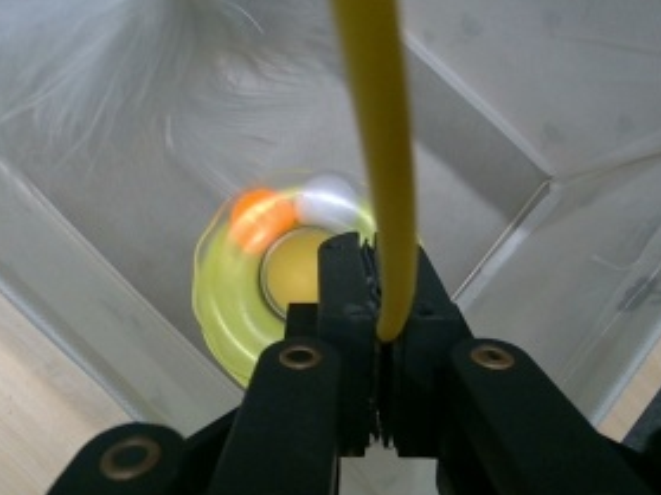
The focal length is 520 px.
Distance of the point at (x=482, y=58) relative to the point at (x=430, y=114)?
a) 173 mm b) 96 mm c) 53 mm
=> c) 53 mm
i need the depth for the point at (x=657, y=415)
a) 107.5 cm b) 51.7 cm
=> a) 107.5 cm
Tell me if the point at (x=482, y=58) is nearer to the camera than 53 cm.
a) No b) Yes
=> b) Yes
